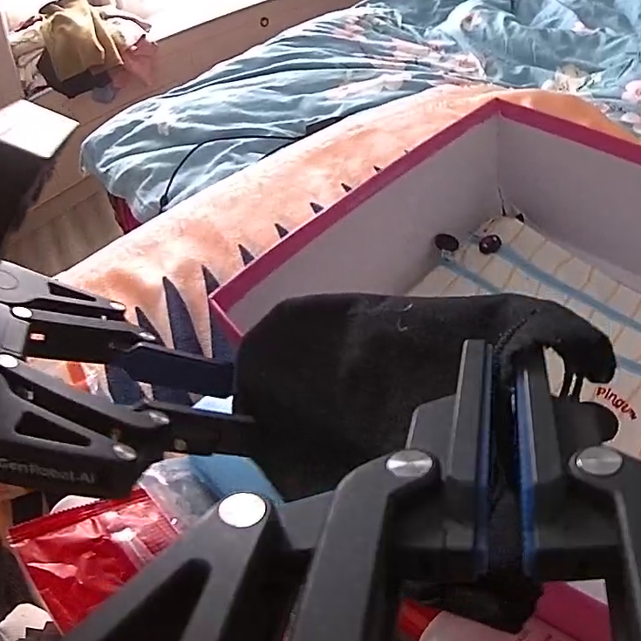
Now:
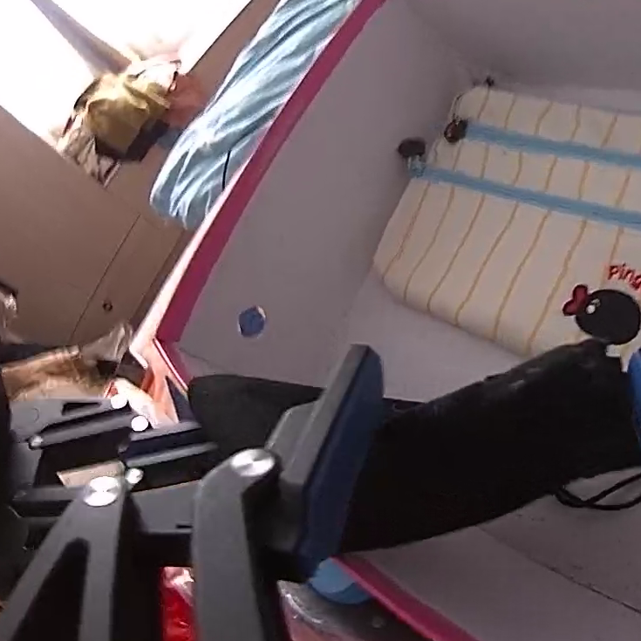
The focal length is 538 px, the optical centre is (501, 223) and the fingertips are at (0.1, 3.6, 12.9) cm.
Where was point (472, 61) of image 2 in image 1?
[508, 195]
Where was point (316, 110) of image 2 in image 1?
[407, 177]
